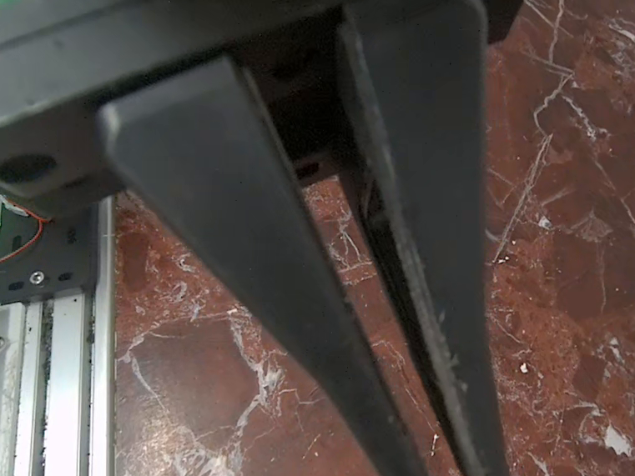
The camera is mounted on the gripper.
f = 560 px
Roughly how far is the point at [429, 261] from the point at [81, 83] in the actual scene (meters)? 0.051
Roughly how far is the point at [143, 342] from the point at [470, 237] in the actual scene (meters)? 0.392
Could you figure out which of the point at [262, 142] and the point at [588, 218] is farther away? point at [588, 218]
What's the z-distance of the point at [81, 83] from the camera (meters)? 0.080
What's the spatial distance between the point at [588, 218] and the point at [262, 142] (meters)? 0.434
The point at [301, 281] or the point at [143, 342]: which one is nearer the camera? point at [301, 281]
